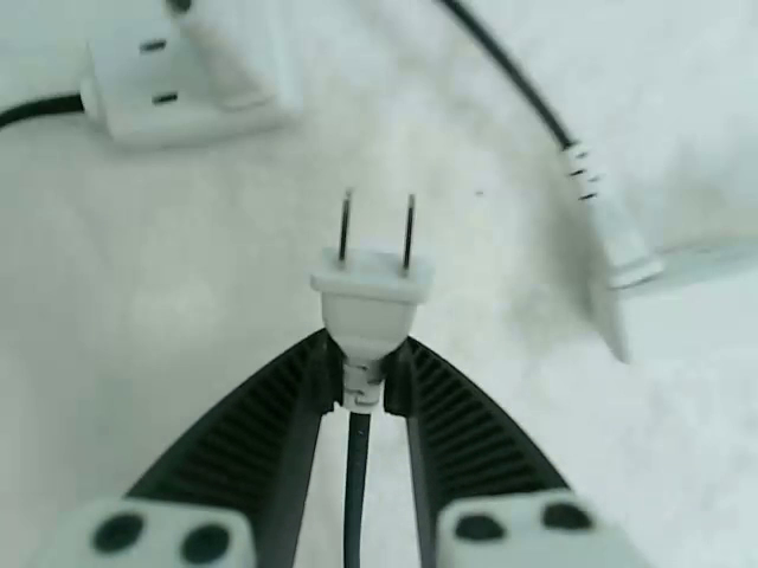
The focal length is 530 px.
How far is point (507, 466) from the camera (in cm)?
8.9
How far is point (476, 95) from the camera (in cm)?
14.6
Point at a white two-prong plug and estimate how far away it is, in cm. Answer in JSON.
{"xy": [372, 290], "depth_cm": 12.1}
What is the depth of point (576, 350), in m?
0.17
